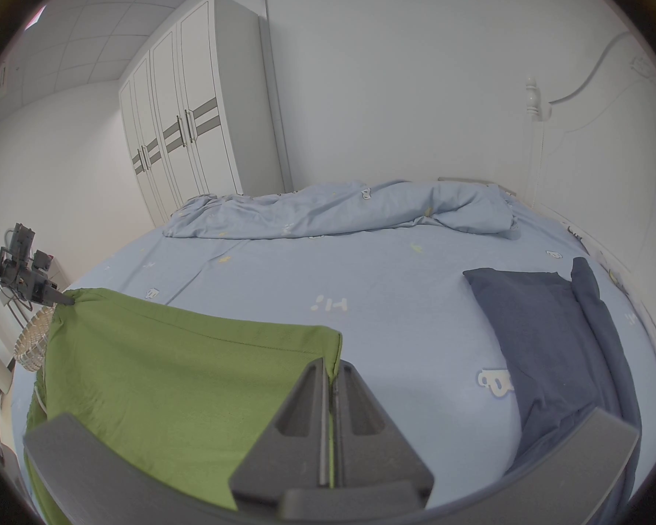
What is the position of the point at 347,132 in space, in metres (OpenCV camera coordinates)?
(0.139, -0.897, 1.172)

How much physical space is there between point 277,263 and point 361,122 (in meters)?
1.24

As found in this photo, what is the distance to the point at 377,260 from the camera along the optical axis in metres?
0.34

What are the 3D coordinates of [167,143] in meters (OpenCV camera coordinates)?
(-1.230, -0.919, 1.052)

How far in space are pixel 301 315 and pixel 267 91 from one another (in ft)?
5.48

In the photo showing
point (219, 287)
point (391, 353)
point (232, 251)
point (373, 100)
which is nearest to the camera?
point (391, 353)

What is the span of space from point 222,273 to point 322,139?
1.28 m

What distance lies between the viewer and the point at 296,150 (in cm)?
134.3

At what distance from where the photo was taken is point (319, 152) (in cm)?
130.7

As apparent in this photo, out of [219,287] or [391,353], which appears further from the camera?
[219,287]

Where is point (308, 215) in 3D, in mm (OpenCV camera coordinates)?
(-49, -120, 483)

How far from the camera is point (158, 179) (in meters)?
1.28

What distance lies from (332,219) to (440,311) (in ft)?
1.08

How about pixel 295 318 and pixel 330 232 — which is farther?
pixel 330 232

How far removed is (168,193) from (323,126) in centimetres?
141.0

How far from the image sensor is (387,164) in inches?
47.40

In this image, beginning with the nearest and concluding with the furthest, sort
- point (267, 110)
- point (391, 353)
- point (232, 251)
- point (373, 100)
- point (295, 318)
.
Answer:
point (391, 353) < point (295, 318) < point (232, 251) < point (373, 100) < point (267, 110)

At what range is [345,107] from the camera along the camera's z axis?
42.61 inches

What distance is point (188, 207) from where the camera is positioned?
852 millimetres

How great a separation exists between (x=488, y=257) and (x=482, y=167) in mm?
1175

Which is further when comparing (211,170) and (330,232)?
(211,170)

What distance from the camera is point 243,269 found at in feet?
1.21

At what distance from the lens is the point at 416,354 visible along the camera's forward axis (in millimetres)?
180
